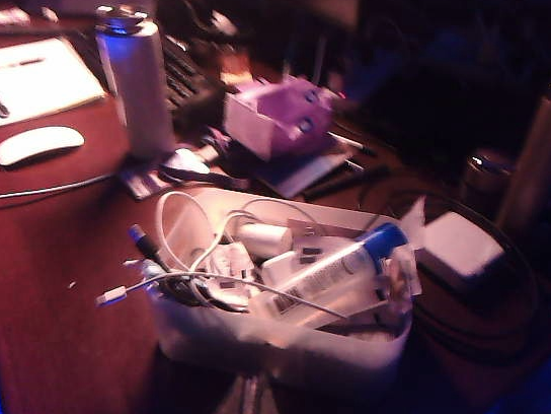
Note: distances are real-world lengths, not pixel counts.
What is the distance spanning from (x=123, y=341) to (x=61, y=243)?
0.542 feet

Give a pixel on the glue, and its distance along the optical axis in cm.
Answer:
(334,266), 39.3 cm

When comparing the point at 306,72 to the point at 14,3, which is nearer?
the point at 306,72

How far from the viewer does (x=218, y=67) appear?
2.873 feet

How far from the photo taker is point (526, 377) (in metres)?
0.411

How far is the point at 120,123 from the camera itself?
29.39 inches

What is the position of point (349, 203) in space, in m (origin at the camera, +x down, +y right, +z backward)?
(-0.005, 0.097, -0.597)

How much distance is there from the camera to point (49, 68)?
87.1 centimetres

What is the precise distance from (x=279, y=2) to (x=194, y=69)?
22.0 cm

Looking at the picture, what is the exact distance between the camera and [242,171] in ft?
2.094

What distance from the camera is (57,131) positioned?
70.8 centimetres

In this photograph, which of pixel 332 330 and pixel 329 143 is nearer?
pixel 332 330

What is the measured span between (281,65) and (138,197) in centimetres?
44.2

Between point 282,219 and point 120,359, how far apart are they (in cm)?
19.8

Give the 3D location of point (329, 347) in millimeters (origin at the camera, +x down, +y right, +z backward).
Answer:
(109, 42, -358)

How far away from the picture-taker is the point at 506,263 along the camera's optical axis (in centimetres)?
49.9

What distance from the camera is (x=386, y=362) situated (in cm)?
35.7

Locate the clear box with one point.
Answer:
(269, 350)

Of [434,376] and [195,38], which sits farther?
[195,38]
